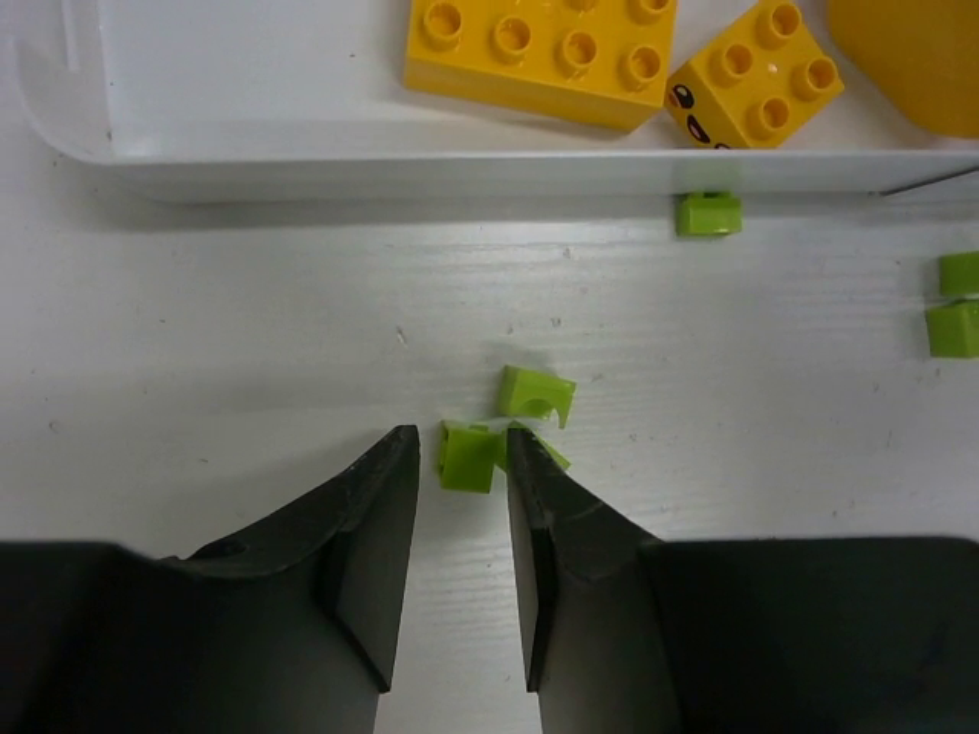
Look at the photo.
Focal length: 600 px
### If y grows downward from the top of the photo, does the tiny green brick at x=953, y=324 have a bigger y than the small yellow brick at x=762, y=77?
yes

### If the aim is to nudge the tiny lime-green plastic brick at x=531, y=393 so it ends up further from the tiny green brick at x=953, y=324, should the gripper contact the tiny lime-green plastic brick at x=531, y=393 on its left or right side from the camera's perspective?
right

### Suppose you trimmed away the left half of the picture. Would most of the white tray at x=208, y=98 remain?
no

### Sweeping your gaze up the frame from its lower edge, which would you notice first, the small yellow brick at x=762, y=77 or the tiny green brick at x=953, y=324?
the tiny green brick

### To widen the gap between the tiny lime-green plastic brick at x=531, y=393 and the tiny green brick at x=953, y=324 by nudging only the tiny green brick at x=953, y=324, which side of the tiny green brick at x=953, y=324 do you touch, left or right, in the camera's view?
left

